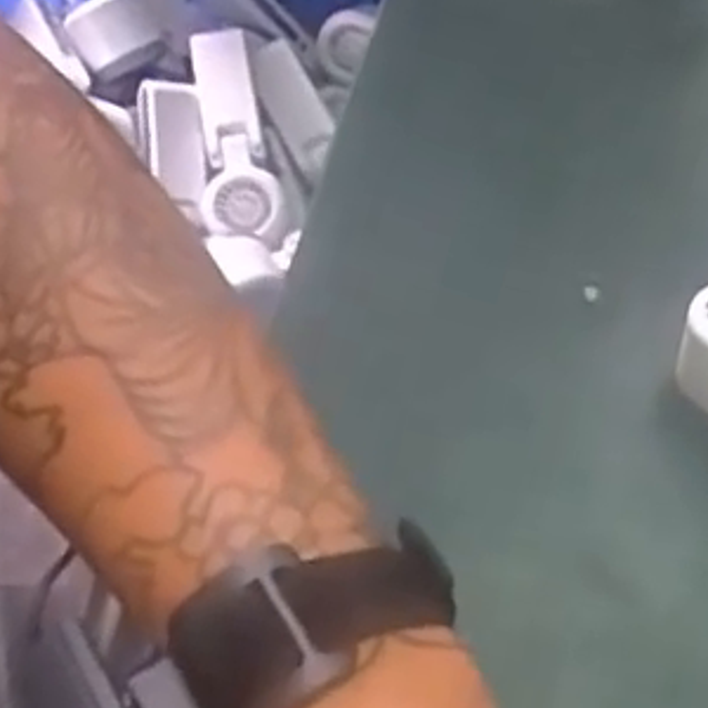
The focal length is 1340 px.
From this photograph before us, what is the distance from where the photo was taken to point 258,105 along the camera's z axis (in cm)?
91.6

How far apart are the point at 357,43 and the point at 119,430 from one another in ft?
2.242

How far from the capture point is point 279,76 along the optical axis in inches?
36.44

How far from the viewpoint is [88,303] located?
0.328m

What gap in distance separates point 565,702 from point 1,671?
0.247 m

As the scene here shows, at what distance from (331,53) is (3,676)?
57.1 cm

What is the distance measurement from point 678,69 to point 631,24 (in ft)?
0.073

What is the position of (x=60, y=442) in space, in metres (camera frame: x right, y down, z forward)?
(-0.068, 0.021, 0.323)

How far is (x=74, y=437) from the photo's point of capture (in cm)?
32.1

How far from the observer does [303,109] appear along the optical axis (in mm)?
913

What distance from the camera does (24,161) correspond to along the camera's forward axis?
344 mm

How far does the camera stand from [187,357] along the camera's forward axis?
1.070 feet

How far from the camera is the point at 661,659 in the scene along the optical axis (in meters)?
0.356

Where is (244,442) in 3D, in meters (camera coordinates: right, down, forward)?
(-0.025, 0.021, 0.316)

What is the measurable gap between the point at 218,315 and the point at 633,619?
13.9cm

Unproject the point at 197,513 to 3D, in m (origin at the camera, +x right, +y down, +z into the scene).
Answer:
(-0.035, 0.036, 0.306)

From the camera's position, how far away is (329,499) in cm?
31.4

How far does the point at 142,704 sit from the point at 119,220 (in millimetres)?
117
